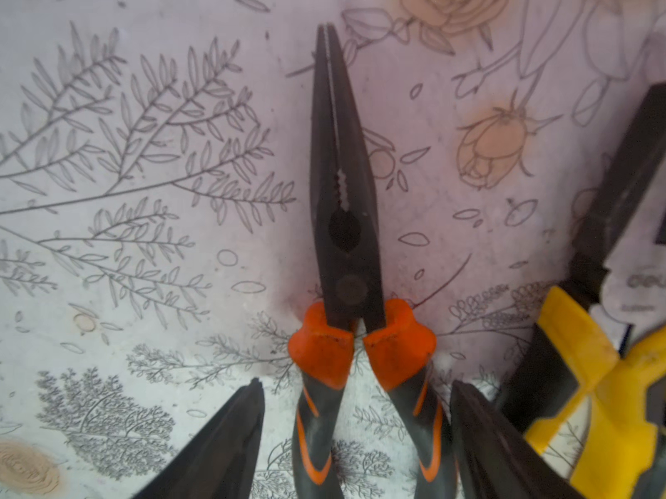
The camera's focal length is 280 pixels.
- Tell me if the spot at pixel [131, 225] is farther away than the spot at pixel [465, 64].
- yes
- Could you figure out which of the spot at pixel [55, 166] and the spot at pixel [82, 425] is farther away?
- the spot at pixel [82, 425]
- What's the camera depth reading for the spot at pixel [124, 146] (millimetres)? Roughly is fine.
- approx. 83mm
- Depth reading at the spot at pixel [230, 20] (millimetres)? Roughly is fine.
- approx. 70mm
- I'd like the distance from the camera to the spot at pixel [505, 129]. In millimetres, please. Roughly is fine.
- approx. 74mm
